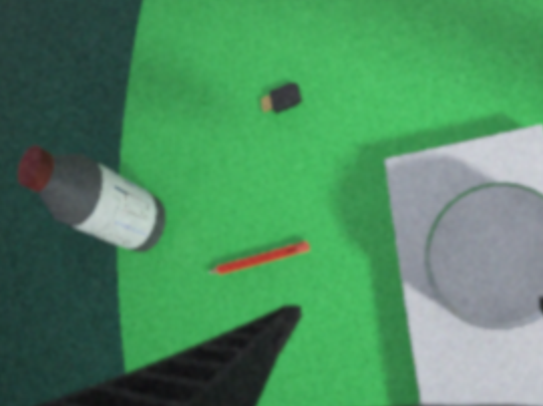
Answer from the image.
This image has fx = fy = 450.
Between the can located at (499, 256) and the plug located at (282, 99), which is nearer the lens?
can
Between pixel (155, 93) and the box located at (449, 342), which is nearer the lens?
box located at (449, 342)
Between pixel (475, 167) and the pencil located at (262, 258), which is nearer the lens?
pixel (475, 167)
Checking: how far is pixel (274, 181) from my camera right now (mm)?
363
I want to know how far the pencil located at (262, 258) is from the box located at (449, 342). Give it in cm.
14.9
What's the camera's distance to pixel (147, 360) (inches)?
14.6
